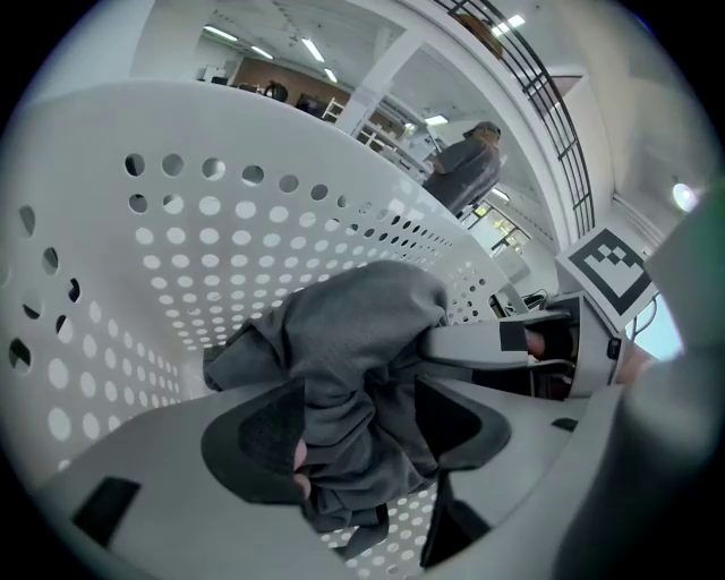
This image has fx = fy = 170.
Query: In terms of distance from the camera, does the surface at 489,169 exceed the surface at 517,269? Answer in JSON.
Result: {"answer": false}
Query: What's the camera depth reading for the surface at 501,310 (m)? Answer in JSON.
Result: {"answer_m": 1.45}
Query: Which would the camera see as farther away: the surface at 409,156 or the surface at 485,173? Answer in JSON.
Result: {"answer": "surface at 409,156"}
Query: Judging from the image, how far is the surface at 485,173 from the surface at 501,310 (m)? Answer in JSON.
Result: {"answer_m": 1.29}
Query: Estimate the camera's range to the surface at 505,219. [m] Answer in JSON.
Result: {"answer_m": 4.59}
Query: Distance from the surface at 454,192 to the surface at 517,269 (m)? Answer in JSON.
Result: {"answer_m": 4.17}
